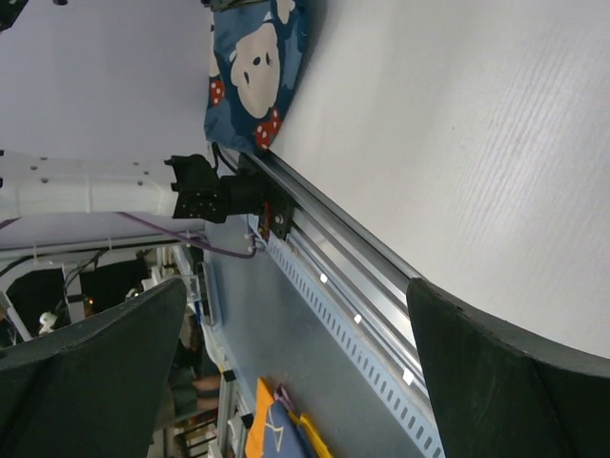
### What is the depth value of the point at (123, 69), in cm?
Approximately 68.6 centimetres.

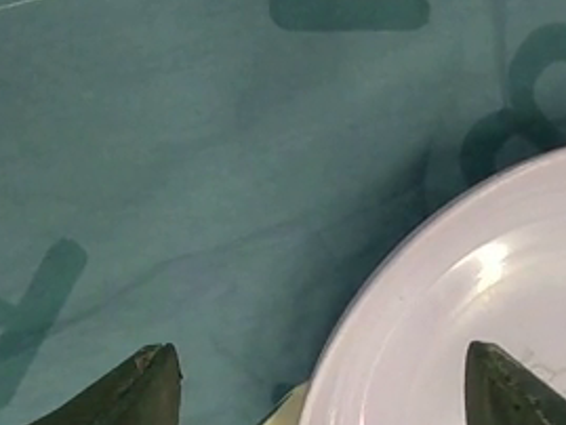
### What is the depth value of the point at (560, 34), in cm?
Approximately 23.7 centimetres.

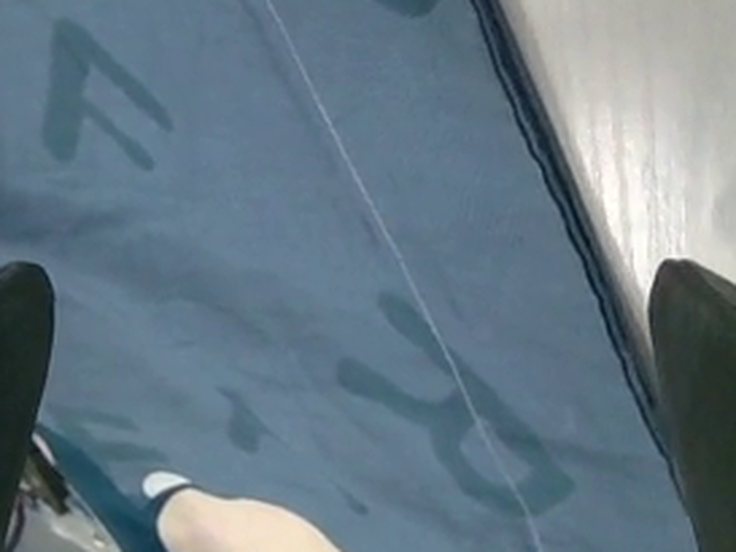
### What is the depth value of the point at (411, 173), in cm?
Approximately 18.9 centimetres.

